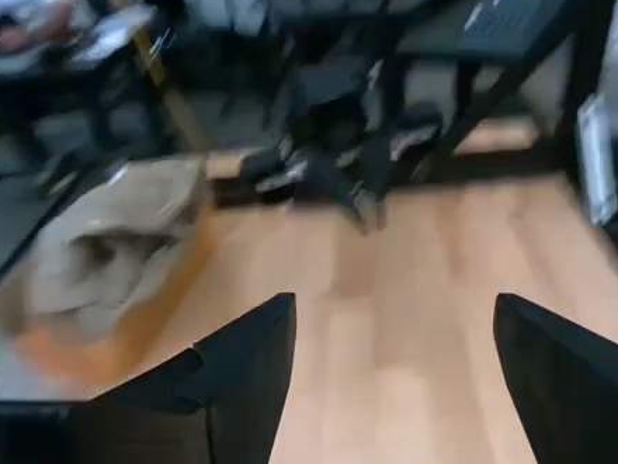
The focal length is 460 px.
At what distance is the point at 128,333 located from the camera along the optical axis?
483mm

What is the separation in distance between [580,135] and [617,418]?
63.0 centimetres

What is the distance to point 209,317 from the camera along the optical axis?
1.809 feet

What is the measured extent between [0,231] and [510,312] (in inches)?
118.73

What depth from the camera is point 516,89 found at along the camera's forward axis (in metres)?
0.573

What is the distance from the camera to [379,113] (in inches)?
15.83

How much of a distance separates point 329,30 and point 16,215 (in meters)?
2.837

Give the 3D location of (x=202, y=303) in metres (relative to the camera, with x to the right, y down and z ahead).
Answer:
(-0.128, 0.087, 0.574)

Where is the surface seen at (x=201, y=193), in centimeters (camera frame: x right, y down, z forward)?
(-12.4, -4.5, 54.9)

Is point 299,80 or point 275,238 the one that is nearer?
point 299,80

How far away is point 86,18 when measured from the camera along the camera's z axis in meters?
2.375

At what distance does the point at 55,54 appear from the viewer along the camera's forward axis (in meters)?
2.070

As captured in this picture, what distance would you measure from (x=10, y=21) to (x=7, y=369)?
251.1 cm

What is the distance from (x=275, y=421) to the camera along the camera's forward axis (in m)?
0.090

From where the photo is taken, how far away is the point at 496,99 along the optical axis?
0.585 metres

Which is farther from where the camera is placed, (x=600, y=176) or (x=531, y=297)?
(x=600, y=176)

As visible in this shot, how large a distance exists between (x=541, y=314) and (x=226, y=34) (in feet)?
11.173

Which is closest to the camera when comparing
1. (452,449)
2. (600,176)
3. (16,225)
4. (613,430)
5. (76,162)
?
(613,430)

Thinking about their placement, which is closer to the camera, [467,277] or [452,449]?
[452,449]

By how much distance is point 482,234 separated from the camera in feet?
1.876

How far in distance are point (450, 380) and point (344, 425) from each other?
0.107 meters

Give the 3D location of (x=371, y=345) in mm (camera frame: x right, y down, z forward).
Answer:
(66, 118, 468)

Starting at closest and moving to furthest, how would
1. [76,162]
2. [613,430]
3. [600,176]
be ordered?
[613,430] → [600,176] → [76,162]
